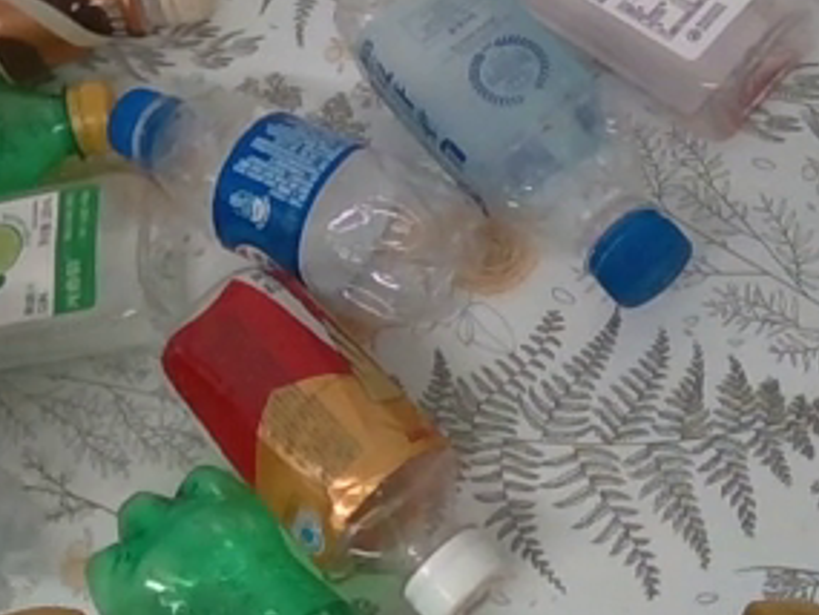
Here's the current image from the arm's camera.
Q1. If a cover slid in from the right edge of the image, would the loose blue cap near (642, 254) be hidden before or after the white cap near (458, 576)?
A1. Before

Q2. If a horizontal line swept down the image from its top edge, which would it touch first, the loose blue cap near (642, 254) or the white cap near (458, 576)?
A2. The loose blue cap

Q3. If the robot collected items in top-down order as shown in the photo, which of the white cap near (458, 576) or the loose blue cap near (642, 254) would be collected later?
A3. The white cap

